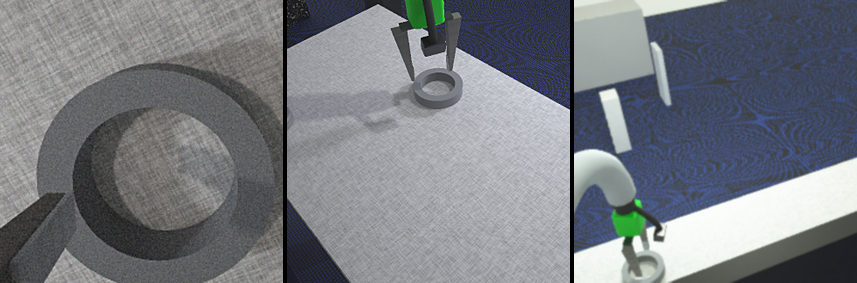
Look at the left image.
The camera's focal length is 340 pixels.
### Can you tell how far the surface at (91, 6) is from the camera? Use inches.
6.3 inches

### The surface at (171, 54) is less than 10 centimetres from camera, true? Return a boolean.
False

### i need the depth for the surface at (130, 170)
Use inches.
7.3 inches

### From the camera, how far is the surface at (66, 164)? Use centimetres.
16.5 centimetres

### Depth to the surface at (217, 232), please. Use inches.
6.5 inches

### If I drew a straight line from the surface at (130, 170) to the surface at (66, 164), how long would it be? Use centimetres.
3.6 centimetres

